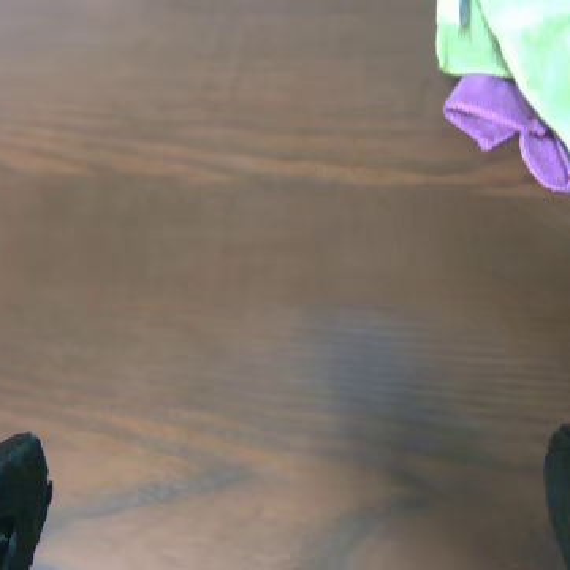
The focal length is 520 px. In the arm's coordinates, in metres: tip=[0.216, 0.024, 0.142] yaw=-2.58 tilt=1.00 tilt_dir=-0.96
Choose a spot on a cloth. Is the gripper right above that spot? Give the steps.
Cloth: at (488, 110)
Where the gripper would land: (316, 553)
Offset right in the picture ≈ 0.117 m
Offset up in the picture ≈ 0.248 m
Picture right, in the arm's axes = (cos(yaw), sin(yaw)) = (cos(-2.58), sin(-2.58)) = (-0.846, -0.533)
Picture up, in the arm's axes = (-sin(yaw), cos(yaw)) = (0.533, -0.846)
Move = offset right * picture right + offset up * picture up = 0.117 * (-0.846, -0.533) + 0.248 * (0.533, -0.846) = (0.033, -0.272) m
Goal = tip + move = (0.216, 0.024) + (0.033, -0.272) = (0.249, -0.248) m
Length of the move = sqrt(0.033^2 + (-0.272)^2) = 0.274 m
Lined up (within 0.02 m)? 0.274 >= 0.02, so no
